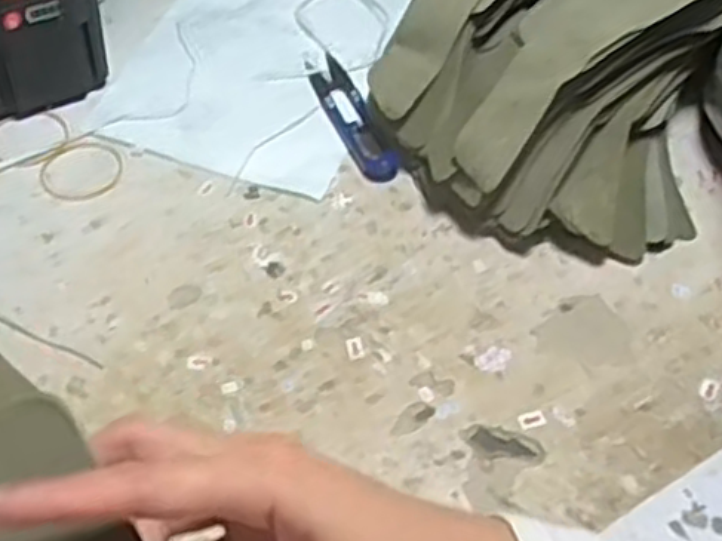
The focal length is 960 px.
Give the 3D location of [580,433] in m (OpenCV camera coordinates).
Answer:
(0.095, 0.072, 0.434)

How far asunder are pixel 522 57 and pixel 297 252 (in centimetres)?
14.8

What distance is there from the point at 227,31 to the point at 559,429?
316 mm

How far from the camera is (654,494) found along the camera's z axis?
42.0cm

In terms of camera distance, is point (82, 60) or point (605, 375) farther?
point (82, 60)

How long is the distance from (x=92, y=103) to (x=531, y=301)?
272 mm

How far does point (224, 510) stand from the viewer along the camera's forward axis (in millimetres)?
270

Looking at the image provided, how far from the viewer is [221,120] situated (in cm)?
54.3

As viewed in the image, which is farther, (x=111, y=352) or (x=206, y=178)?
(x=206, y=178)

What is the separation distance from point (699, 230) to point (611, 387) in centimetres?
10.8

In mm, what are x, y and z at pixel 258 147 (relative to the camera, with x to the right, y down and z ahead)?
(-58, -69, 533)

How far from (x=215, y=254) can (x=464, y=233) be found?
129 millimetres

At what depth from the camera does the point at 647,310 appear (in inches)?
18.71

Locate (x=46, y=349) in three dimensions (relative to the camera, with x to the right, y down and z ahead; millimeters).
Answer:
(-149, 37, 443)

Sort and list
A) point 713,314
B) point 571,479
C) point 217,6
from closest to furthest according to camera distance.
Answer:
1. point 571,479
2. point 713,314
3. point 217,6

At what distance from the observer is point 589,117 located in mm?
489

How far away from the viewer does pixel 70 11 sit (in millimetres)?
499

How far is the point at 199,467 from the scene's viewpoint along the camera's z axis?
0.882 ft

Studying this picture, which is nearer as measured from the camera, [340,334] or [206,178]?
[340,334]

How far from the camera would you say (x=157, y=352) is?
447 mm

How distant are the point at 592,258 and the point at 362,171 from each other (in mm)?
127

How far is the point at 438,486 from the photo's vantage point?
16.31 inches

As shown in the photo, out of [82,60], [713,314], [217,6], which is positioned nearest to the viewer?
[713,314]
